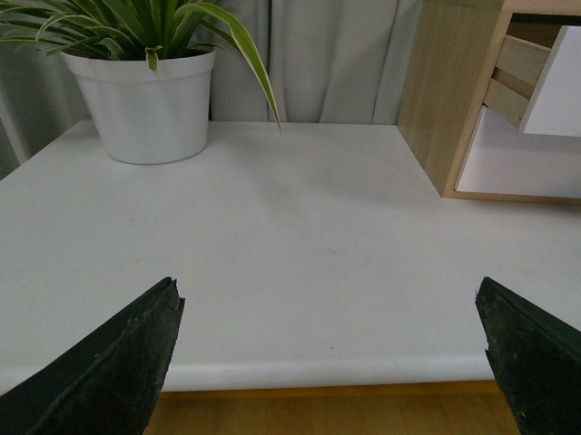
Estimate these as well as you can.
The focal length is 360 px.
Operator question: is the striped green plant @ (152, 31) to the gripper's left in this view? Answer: yes
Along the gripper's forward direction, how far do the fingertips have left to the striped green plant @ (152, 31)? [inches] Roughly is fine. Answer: 15 inches
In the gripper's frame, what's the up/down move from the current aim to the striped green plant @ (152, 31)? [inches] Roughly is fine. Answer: 2 inches up
